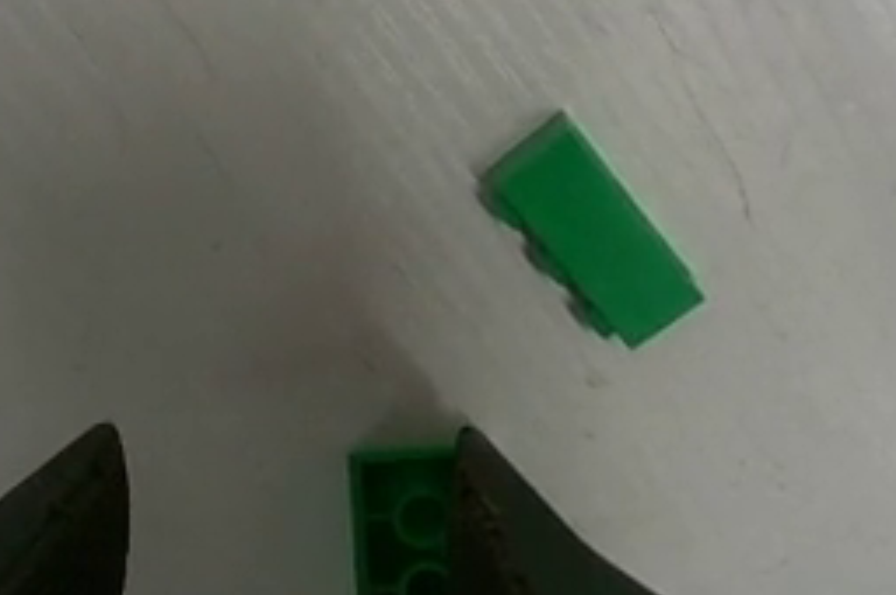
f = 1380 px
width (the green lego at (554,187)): 0.4 in
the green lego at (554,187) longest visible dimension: 1.0 in
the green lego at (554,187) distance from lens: 5.5 in
